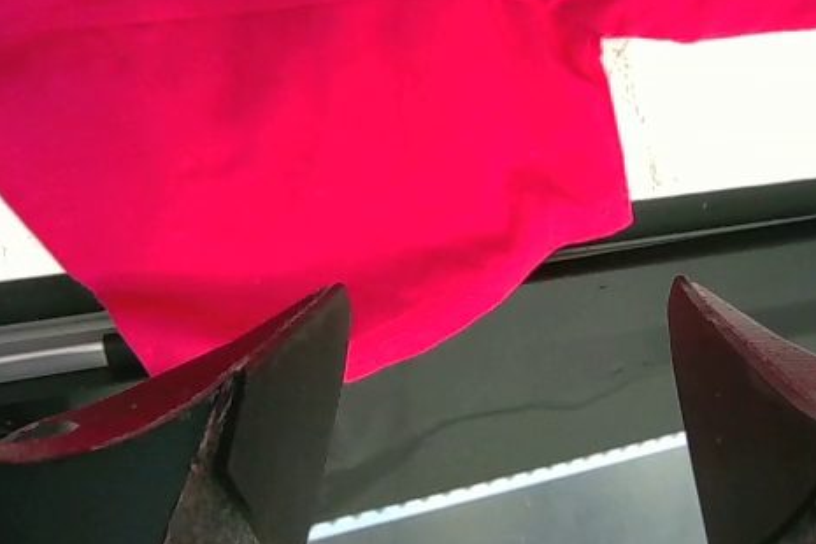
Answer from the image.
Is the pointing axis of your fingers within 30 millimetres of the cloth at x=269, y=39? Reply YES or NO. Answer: NO
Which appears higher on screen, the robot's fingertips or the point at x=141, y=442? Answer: the robot's fingertips
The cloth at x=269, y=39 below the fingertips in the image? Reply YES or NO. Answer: NO
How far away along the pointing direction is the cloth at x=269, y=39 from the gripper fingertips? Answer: 95 millimetres
